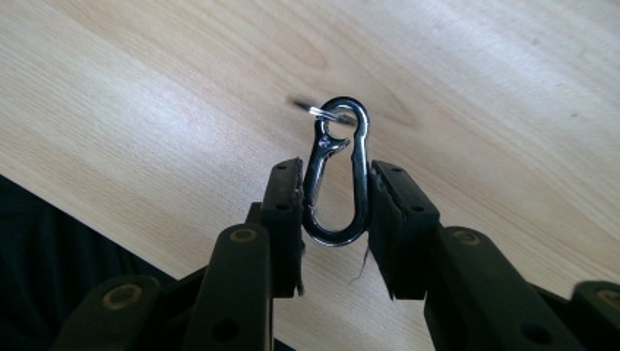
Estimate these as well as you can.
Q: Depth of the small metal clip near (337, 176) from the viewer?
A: 15.4 centimeters
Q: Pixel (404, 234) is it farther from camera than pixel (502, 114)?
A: No
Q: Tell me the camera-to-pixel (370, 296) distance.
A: 16.4 centimeters
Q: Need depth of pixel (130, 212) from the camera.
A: 16.6 centimeters
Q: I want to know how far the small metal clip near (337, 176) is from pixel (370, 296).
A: 6.6 centimeters
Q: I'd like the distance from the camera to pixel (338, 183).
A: 15.4 centimeters
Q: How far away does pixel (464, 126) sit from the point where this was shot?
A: 14.4 centimeters
